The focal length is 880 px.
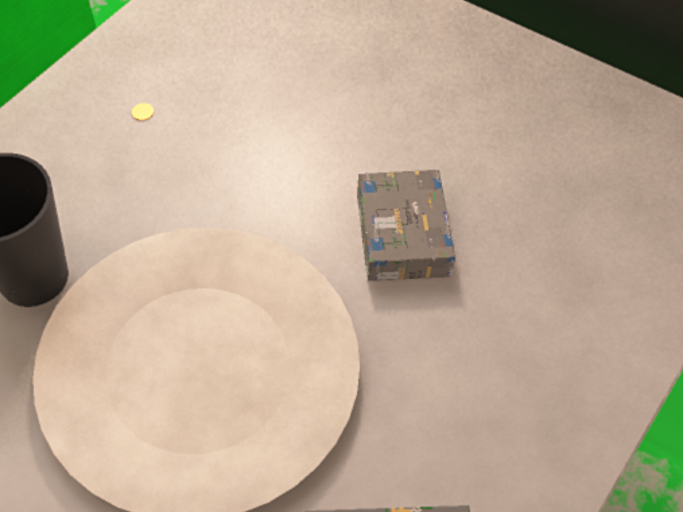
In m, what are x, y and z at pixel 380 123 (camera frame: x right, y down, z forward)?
(0.034, -0.116, 0.778)

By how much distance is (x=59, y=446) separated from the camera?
1.917 ft

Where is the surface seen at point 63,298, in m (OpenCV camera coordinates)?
(-0.210, 0.032, 0.649)

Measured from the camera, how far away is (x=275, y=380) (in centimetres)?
63.0

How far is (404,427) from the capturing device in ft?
2.031

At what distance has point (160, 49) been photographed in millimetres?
822

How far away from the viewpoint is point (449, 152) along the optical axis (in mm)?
761

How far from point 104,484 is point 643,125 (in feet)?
1.764

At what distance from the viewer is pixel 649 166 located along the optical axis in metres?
0.760

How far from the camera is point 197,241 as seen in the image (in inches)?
26.95

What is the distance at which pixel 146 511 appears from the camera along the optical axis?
0.562 meters

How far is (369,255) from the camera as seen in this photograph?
666 millimetres

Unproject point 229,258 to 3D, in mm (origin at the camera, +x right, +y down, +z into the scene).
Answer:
(-87, 2, 680)
